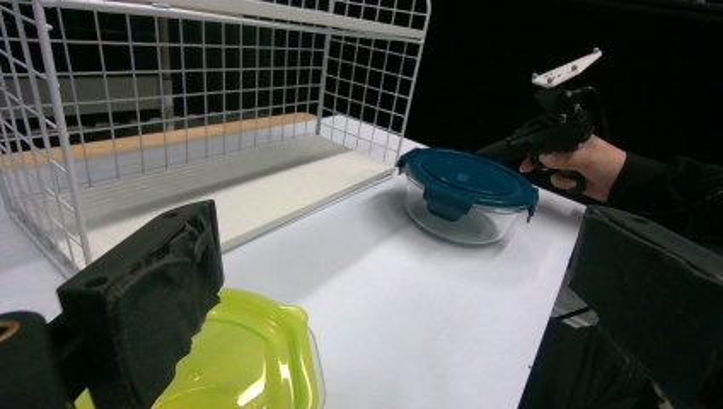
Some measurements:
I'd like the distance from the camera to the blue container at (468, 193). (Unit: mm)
Approximately 386 millimetres.
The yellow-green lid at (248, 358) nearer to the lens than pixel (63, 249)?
Yes.
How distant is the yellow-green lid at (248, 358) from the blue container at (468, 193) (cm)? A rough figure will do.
Close to 28 centimetres.
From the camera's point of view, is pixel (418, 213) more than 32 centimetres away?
Yes.
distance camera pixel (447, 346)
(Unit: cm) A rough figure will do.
Depth: 27 centimetres.
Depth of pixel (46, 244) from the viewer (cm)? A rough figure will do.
It's roughly 29 centimetres from the lens.
